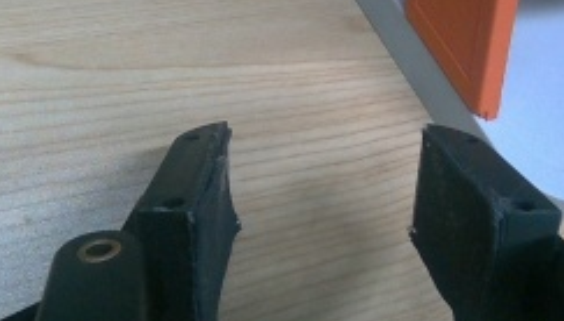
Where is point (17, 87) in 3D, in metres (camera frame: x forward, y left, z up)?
(0.109, 0.058, 0.016)

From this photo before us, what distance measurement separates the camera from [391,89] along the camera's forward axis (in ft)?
0.470

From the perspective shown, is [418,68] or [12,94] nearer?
[12,94]

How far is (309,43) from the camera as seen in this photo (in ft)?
0.469

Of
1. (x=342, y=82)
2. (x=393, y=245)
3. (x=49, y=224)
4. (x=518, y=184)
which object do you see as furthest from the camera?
(x=342, y=82)

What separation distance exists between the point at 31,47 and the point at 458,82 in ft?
0.348

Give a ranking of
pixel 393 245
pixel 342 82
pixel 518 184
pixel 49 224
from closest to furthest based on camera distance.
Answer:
pixel 518 184 → pixel 49 224 → pixel 393 245 → pixel 342 82

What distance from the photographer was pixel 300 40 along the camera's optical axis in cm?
14.2

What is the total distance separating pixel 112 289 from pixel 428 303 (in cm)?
7.7

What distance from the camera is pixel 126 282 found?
0.202 ft

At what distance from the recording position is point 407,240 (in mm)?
120

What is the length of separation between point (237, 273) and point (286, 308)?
12 mm

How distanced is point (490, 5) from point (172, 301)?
0.318ft

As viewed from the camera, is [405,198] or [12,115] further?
[405,198]

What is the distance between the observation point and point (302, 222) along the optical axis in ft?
0.374

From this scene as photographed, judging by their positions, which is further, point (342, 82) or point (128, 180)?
point (342, 82)

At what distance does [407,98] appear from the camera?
144 millimetres

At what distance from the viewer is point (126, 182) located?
0.348 ft

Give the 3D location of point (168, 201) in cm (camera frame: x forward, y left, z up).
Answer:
(7.1, 1.6, -0.6)

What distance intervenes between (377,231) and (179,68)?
6.2 centimetres

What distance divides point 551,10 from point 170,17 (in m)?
0.133

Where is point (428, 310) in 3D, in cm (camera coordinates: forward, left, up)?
(11.2, -3.2, -3.3)

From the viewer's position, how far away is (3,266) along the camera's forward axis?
0.299 feet
